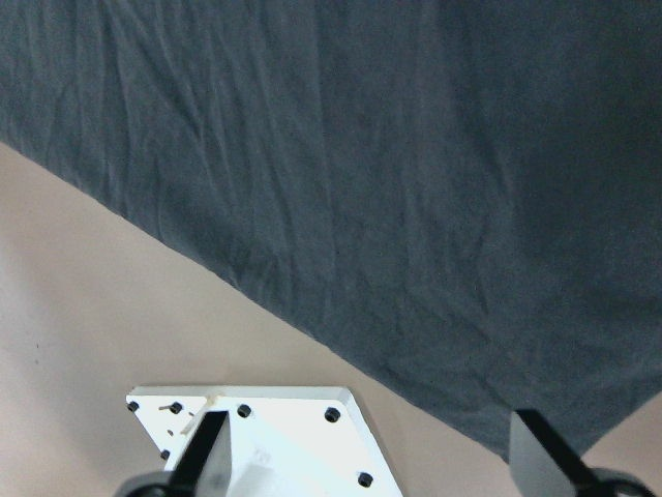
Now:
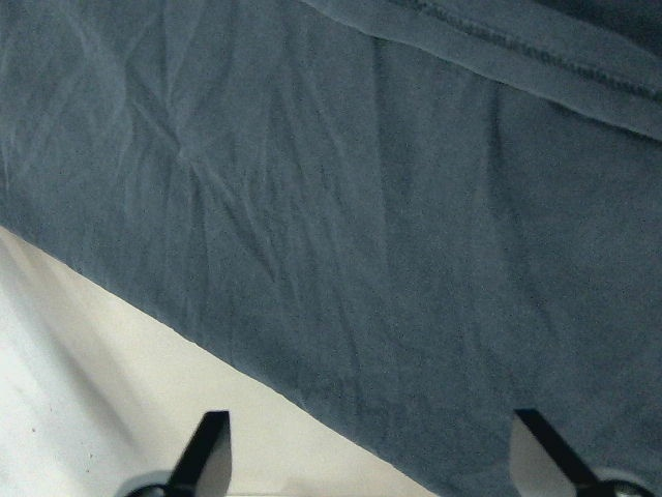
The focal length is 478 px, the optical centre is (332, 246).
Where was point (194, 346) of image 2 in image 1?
[121, 220]
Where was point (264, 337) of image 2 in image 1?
[191, 206]
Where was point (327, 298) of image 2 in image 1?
[256, 157]
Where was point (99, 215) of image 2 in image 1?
[7, 65]
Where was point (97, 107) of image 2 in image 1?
out of view
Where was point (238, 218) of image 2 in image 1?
[155, 60]
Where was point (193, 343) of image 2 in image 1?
[119, 216]
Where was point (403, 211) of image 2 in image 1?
[339, 41]
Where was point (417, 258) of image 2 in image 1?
[354, 102]
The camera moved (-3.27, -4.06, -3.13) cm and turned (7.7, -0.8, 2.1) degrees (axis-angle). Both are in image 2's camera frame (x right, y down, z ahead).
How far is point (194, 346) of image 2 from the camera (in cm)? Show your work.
In image 1: (121, 220)
Lens distortion: small
With the camera's turn undone = (121, 220) rotated by (-7.7, 0.8, -2.1) degrees = (129, 292)
Parallax in x = 129 - 194 = -65 px
Pixels from centre = 129 - 332 = -203 px
Depth = (focal length * move right - pixels from centre * move ahead) / parallax = (478 * (-3.27) - (-203) * (-3.13)) / (-65) = (-1563.06 - 635.39) / (-65) = -2198.45 / (-65) = 33.8 cm
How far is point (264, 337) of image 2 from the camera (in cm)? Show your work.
In image 1: (191, 206)
Lens distortion: small
With the camera's turn undone = (191, 206) rotated by (-7.7, 0.8, -2.1) degrees = (198, 275)
Parallax in x = 198 - 264 = -66 px
Pixels from centre = 198 - 332 = -134 px
Depth = (focal length * move right - pixels from centre * move ahead) / parallax = (478 * (-3.27) - (-134) * (-3.13)) / (-66) = (-1563.06 - 419.42) / (-66) = -1982.48 / (-66) = 30.0 cm
